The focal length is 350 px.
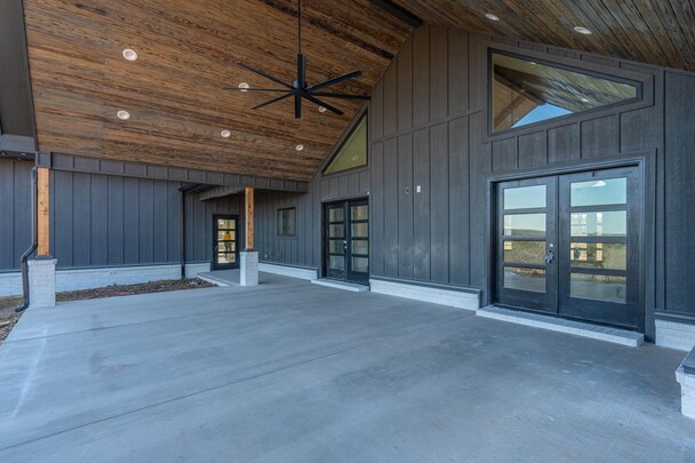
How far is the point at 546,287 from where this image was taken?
478 cm

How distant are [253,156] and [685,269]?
24.5 feet

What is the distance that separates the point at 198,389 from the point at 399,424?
163 centimetres

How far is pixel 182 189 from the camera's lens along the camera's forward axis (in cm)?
1062

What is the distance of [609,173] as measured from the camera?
14.0 feet

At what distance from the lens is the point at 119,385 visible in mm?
2883

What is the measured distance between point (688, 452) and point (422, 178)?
16.6ft

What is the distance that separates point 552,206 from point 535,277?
3.35 ft

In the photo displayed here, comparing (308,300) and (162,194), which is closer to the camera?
(308,300)

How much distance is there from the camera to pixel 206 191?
11032 millimetres

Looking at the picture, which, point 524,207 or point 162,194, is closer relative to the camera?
point 524,207

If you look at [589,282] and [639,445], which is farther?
[589,282]

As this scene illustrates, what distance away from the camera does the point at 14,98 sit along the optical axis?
5316mm

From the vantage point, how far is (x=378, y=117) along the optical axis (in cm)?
746

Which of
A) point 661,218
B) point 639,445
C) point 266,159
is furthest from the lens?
point 266,159

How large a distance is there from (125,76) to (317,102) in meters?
3.16

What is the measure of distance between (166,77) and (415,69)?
175 inches

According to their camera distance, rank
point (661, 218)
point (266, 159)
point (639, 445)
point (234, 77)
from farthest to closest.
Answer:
1. point (266, 159)
2. point (234, 77)
3. point (661, 218)
4. point (639, 445)

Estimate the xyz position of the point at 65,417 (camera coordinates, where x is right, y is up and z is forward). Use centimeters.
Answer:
(-193, -128, 239)

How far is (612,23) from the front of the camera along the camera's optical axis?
3.34 metres

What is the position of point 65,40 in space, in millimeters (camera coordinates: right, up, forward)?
(-3909, 2647, 4804)

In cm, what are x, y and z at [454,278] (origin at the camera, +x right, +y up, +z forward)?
(181, -80, 589)

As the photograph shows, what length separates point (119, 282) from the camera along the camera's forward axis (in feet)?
32.1
